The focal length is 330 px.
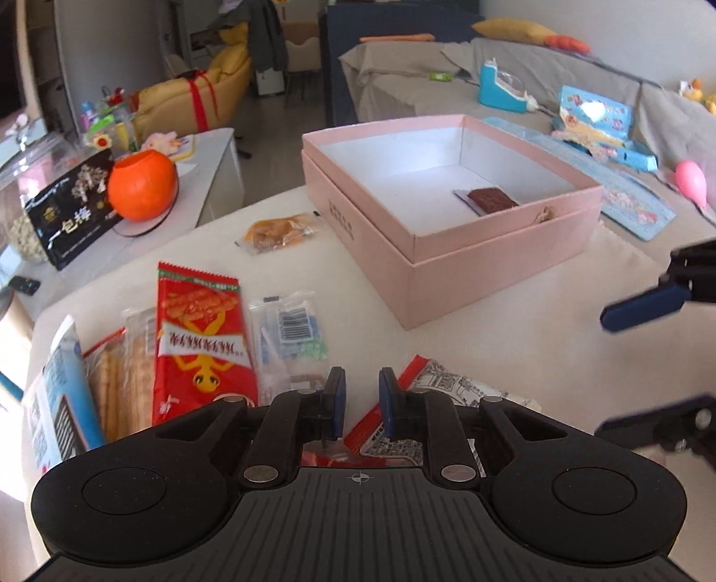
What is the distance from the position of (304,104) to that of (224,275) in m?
3.168

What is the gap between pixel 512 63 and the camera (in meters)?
1.158

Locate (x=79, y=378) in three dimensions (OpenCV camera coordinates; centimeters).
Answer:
(-15.7, 4.7, 13.5)

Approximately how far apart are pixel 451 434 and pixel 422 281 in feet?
0.371

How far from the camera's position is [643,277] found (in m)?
0.218

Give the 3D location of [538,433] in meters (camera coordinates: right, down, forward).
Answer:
(0.047, 0.036, 0.074)

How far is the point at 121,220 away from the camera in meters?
0.569

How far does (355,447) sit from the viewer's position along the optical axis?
0.143m

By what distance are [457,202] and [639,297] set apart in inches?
7.92

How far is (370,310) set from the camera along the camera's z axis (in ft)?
0.700

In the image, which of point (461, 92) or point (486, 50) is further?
point (486, 50)

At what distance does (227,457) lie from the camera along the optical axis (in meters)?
0.071

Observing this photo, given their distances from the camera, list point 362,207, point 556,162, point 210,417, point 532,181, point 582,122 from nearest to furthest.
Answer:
point 210,417 < point 362,207 < point 556,162 < point 532,181 < point 582,122

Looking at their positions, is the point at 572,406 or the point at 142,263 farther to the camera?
the point at 142,263

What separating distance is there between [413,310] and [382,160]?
20.6 cm

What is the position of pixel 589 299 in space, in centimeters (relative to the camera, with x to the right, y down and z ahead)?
(17.3, 0.3, 20.9)

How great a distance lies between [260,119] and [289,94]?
39.31 inches

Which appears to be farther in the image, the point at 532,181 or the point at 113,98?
the point at 113,98

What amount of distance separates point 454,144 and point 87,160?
2.250 ft

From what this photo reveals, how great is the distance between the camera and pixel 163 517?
0.041 metres

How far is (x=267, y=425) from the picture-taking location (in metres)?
0.080

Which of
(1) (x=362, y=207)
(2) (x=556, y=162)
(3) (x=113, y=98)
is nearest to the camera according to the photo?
(1) (x=362, y=207)

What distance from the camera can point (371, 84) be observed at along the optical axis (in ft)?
4.658
